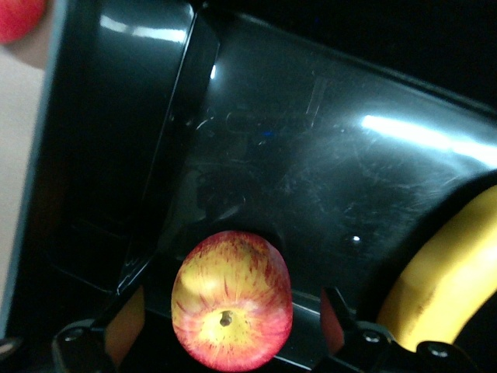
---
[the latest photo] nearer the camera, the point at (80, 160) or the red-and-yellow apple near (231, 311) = The point at (80, 160)
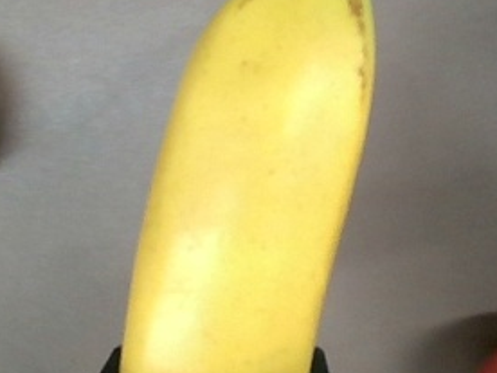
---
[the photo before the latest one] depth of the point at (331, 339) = 0.13 m
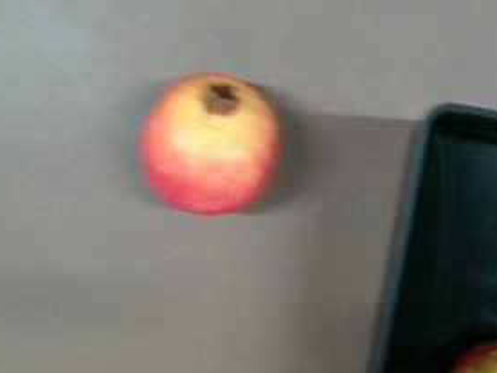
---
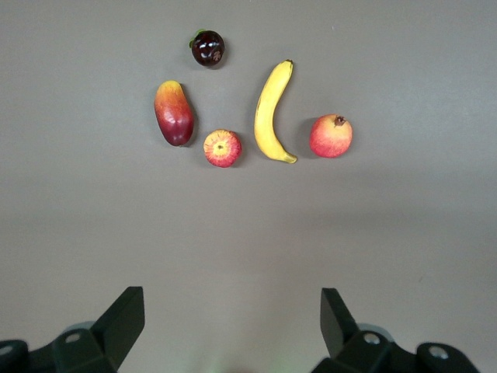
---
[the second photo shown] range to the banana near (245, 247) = 0.13 m
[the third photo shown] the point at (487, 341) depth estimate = 0.44 m
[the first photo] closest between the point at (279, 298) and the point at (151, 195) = The point at (279, 298)
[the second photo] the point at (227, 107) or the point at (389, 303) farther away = The point at (389, 303)
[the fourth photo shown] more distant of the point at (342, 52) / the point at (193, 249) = The point at (193, 249)
